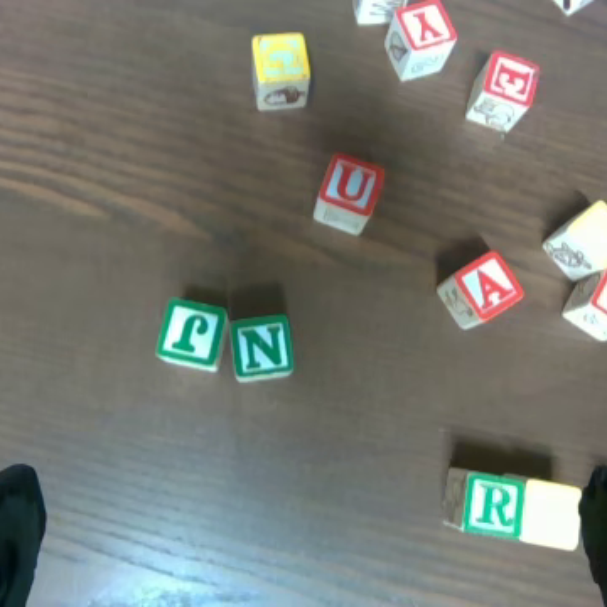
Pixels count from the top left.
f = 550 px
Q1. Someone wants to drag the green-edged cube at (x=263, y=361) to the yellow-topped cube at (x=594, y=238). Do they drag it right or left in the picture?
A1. right

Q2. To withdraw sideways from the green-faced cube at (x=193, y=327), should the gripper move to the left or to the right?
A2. right

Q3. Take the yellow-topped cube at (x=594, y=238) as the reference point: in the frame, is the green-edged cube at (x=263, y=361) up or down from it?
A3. down

